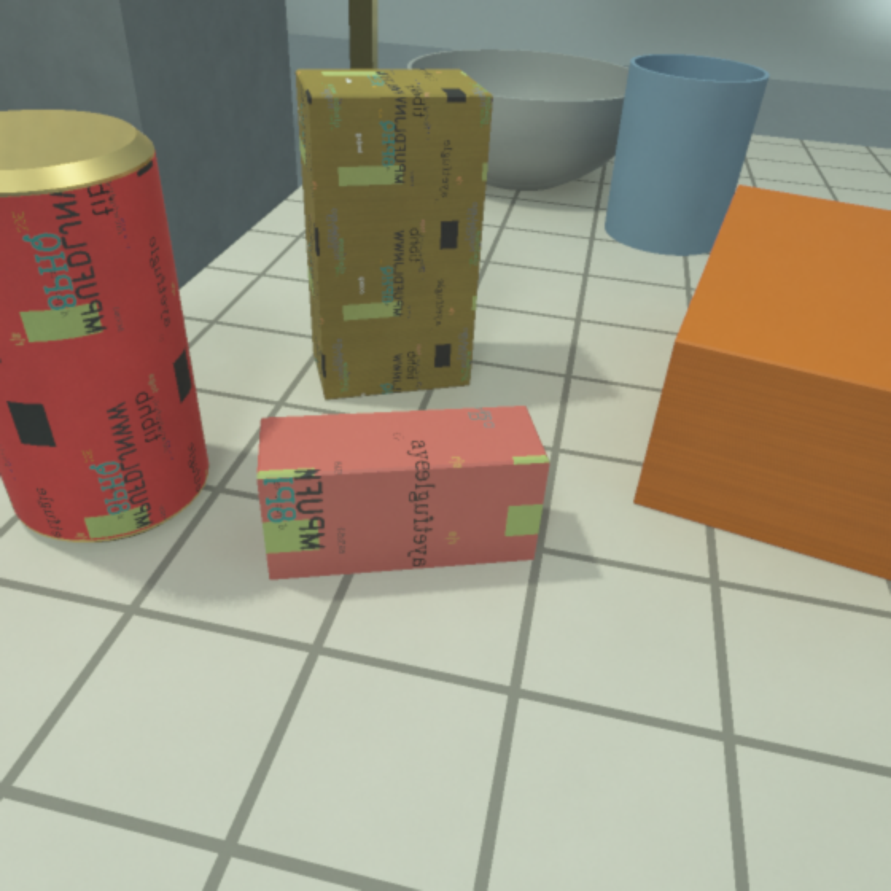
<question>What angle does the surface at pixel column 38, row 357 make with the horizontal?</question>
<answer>~90°</answer>
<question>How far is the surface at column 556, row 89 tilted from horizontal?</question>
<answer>~74°</answer>
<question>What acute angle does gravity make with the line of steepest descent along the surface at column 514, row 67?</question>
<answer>~5°</answer>
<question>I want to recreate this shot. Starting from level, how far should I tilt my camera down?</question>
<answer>~37°</answer>
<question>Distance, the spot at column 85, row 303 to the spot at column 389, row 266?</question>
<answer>~4.9 inches</answer>
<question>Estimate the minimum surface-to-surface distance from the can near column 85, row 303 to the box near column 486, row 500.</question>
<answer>~1.1 inches</answer>
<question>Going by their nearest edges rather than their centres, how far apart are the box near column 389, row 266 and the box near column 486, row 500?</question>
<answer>~2.9 inches</answer>
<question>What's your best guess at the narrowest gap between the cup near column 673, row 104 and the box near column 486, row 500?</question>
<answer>~10.4 inches</answer>
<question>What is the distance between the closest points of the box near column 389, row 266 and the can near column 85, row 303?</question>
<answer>~2.3 inches</answer>
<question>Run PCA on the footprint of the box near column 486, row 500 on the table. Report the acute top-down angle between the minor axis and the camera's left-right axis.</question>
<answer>~79°</answer>
